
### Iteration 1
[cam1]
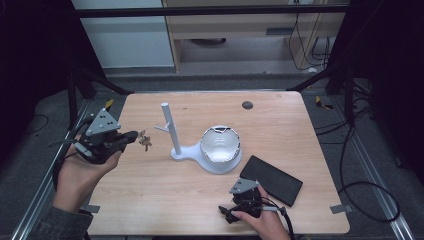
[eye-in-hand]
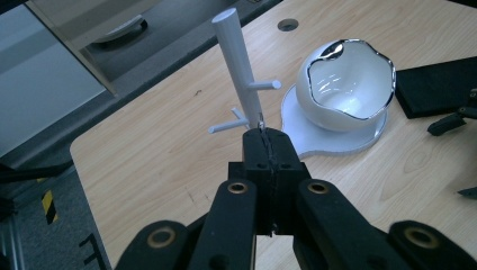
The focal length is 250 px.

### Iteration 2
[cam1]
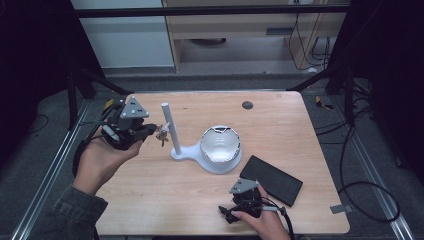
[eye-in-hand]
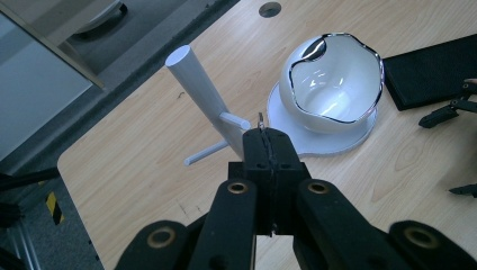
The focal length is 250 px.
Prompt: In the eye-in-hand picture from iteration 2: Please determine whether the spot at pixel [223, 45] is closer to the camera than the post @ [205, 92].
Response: no

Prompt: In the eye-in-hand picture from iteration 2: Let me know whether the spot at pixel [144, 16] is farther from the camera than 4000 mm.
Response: no

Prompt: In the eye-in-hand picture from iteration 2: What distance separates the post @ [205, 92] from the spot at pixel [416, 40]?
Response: ~420 mm

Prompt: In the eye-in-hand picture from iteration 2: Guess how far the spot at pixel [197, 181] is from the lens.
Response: ~398 mm

